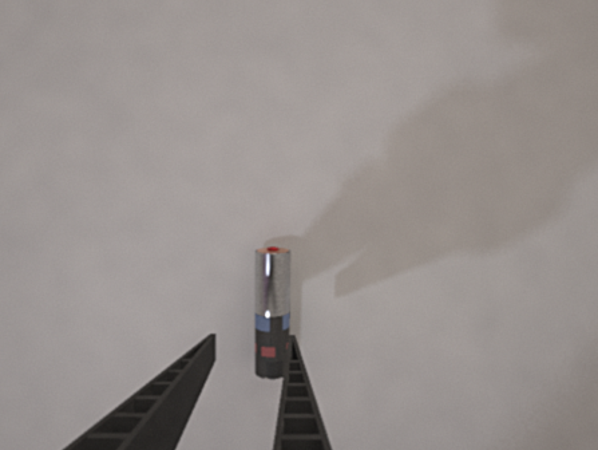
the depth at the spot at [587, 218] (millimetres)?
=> The depth is 199 millimetres.
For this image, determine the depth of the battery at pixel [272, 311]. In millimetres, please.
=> 186 millimetres or so.
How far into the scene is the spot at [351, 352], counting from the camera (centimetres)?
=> Maybe 20.8 centimetres.
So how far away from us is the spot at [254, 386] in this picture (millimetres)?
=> Looks like 210 millimetres.
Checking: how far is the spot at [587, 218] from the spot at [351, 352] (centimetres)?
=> Straight line: 15.0 centimetres.
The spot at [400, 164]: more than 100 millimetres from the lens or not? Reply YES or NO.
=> YES.
